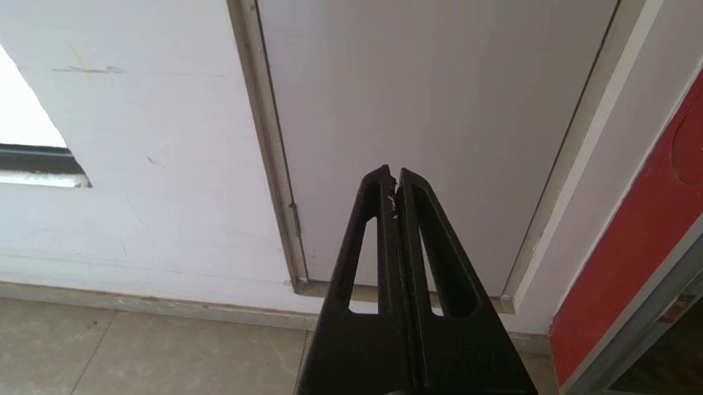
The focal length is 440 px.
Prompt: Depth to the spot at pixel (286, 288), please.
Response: about 115.9 cm

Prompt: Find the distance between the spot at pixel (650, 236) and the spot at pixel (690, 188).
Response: about 11.0 cm

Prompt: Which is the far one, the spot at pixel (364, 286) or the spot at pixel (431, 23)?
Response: the spot at pixel (364, 286)

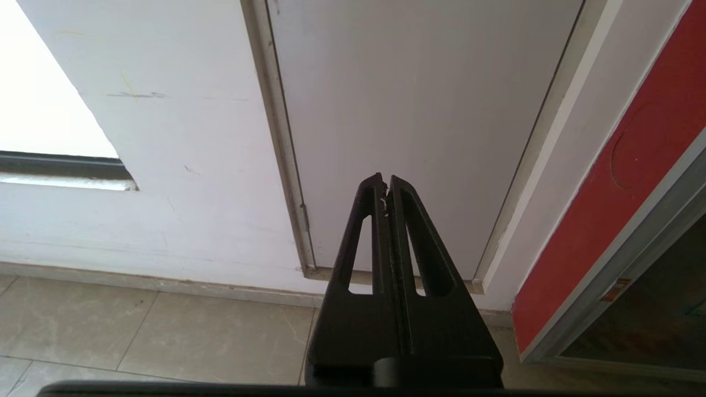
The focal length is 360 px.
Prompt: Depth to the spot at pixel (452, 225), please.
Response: about 94.7 cm

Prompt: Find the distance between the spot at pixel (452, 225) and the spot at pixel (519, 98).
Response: about 38.2 cm

